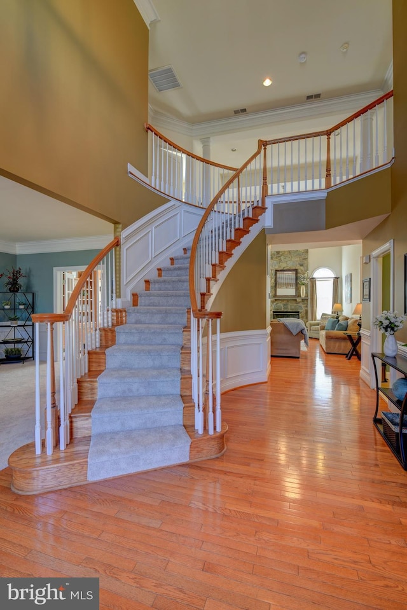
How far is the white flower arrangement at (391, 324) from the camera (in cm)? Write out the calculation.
Opposite edges: (373, 322), (404, 322)
Real span ~ 32.4 cm
Apparent span = 404 - 373 = 31 px
Focal length ~ 270 px
Depth = focal length * real span / apparent span = 270 * 32.4 / 31 = 282.2 cm
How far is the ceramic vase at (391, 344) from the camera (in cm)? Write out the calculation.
Opposite edges: (390, 334), (390, 357)
Real span ~ 24.4 cm
Apparent span = 357 - 334 = 23 px
Depth = focal length * real span / apparent span = 270 * 24.4 / 23 = 286.4 cm
